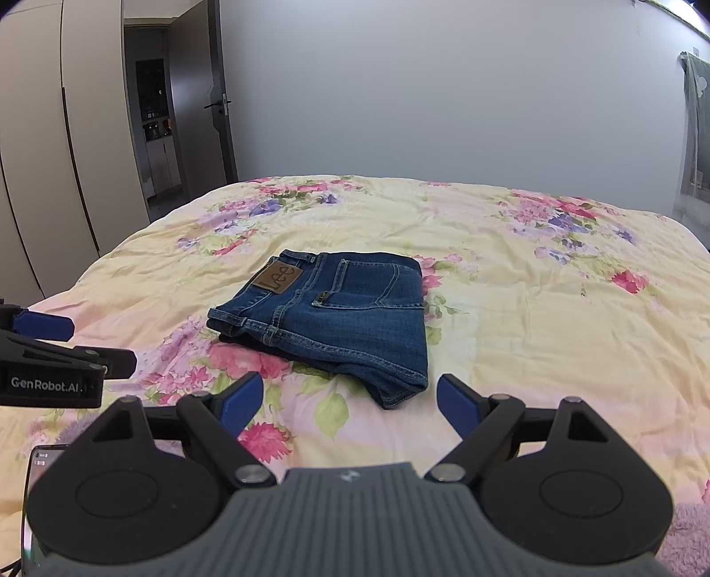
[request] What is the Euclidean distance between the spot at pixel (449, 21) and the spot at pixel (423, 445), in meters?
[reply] 2.251 meters
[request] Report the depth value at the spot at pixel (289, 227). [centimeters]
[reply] I'd estimate 74.7 centimeters.
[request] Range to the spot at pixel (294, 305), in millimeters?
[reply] 412 millimeters from the camera.
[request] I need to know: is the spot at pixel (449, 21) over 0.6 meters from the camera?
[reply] Yes.
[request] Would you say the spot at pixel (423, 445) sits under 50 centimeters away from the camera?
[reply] Yes.
